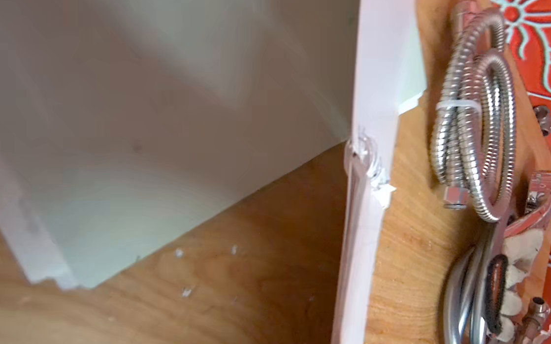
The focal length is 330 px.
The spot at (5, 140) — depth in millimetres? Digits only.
120
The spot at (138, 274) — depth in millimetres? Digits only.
143
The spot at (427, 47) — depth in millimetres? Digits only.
274
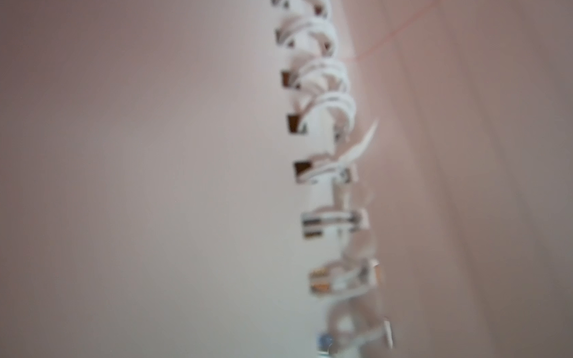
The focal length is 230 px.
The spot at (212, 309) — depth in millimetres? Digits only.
118
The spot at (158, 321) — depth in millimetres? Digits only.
103
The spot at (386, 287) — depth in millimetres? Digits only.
211
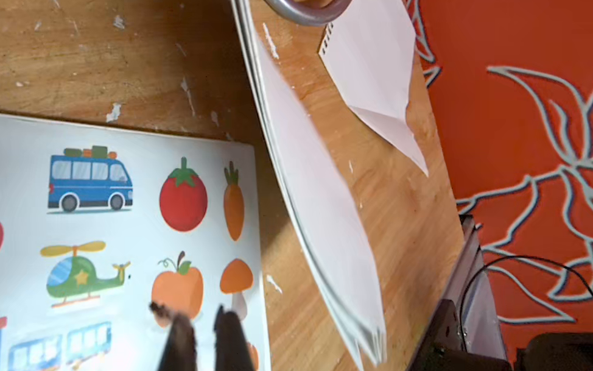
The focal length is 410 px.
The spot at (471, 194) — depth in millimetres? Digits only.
754
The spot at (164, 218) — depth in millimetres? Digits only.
201
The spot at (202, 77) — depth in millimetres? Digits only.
236
